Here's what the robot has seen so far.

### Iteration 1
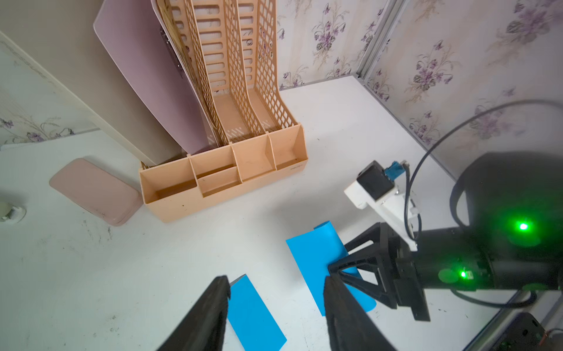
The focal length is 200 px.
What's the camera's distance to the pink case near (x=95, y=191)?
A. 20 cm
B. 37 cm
B. 37 cm

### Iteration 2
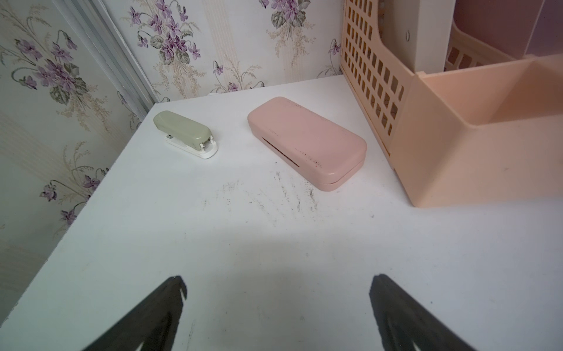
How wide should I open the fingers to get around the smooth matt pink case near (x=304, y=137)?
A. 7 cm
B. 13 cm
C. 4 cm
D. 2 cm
A. 7 cm
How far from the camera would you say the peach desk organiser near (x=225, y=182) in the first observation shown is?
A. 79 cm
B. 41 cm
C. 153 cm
B. 41 cm
